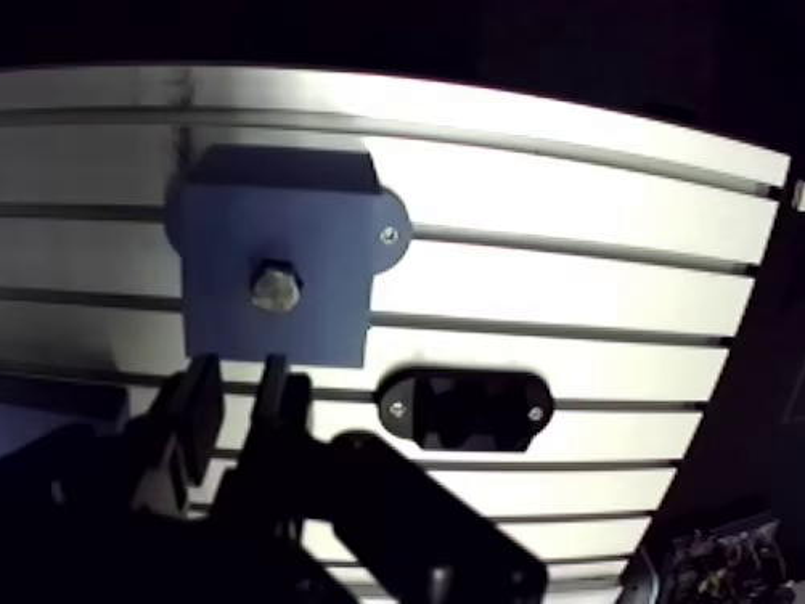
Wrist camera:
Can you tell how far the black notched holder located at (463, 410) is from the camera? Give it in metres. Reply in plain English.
The z-distance from the camera to the black notched holder located at (463, 410) is 0.329 metres.
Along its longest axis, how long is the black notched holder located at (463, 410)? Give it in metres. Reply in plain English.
Lengthwise, the black notched holder located at (463, 410) comes in at around 0.104 metres.
